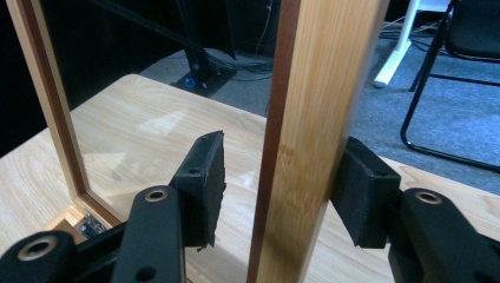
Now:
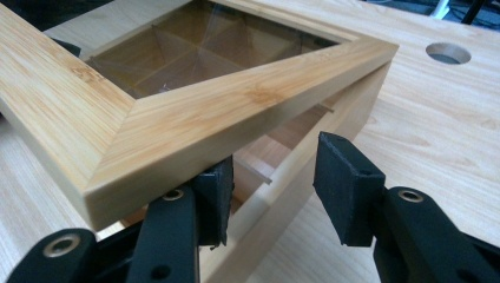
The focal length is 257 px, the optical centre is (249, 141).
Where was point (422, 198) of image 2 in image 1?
on the gripper
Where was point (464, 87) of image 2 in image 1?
out of view
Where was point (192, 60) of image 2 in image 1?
out of view
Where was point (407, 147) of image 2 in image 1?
out of view
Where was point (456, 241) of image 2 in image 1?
on the gripper
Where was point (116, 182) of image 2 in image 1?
out of view
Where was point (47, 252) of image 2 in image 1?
on the gripper
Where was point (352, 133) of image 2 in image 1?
out of view
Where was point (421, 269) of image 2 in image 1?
on the gripper
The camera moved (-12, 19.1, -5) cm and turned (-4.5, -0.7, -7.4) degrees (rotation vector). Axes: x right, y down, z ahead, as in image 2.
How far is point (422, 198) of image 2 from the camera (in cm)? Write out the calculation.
In image 1: it moves with the camera, so can't triangulate
Estimated depth ≈ 6.7 cm
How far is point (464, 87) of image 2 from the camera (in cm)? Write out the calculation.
In image 1: out of view, so can't triangulate
Estimated depth ≈ 28.3 cm
